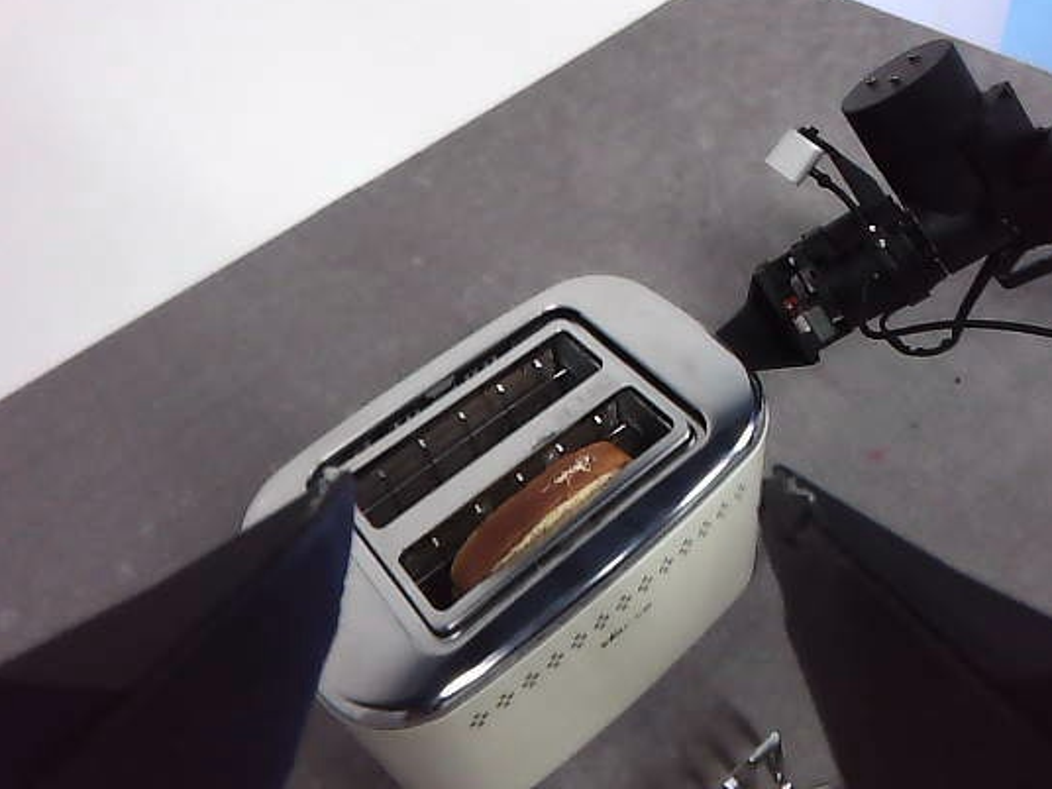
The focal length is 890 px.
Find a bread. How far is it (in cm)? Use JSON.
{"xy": [542, 505], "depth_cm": 41.5}
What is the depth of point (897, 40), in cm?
93.8
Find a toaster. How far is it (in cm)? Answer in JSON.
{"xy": [481, 685], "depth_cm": 36.4}
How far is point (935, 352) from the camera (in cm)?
65.9
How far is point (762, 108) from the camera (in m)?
0.887
